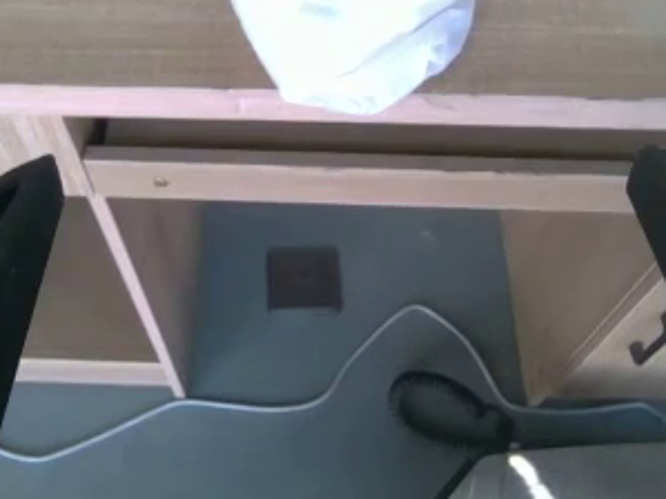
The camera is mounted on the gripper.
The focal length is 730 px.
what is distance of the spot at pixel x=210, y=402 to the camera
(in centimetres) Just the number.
102.8
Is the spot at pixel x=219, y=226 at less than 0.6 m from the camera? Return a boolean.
false
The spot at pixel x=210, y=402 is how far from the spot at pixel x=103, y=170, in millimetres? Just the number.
574
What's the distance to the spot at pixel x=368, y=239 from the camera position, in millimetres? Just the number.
1165
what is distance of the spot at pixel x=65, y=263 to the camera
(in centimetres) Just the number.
98.9
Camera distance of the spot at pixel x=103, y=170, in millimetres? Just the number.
522
